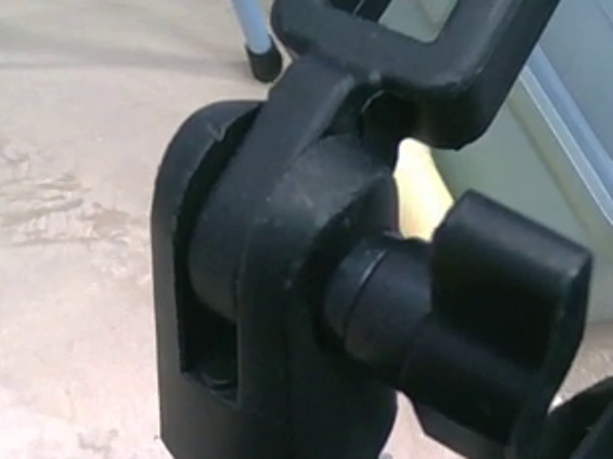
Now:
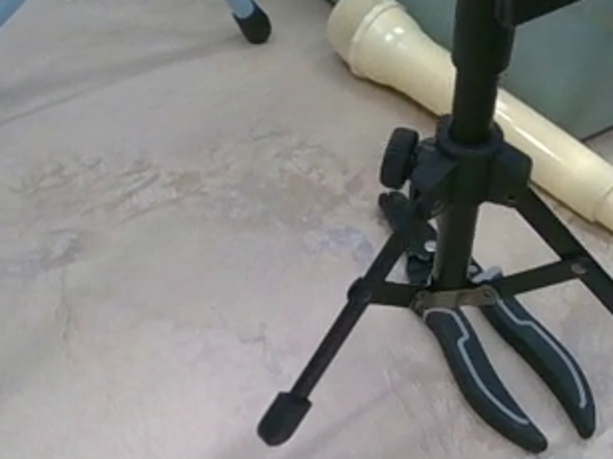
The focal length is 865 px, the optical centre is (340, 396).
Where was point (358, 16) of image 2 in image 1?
hidden
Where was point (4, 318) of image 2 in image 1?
out of view
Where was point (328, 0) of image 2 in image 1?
hidden
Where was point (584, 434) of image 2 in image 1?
out of view
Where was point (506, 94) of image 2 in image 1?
hidden
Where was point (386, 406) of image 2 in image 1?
out of view
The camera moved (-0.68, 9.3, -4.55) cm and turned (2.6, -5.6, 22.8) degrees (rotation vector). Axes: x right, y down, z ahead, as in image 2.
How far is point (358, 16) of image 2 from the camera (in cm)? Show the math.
In image 1: hidden, so can't triangulate
Estimated depth ≈ 53.0 cm
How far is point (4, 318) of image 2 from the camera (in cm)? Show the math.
In image 1: out of view, so can't triangulate
Estimated depth ≈ 38.8 cm
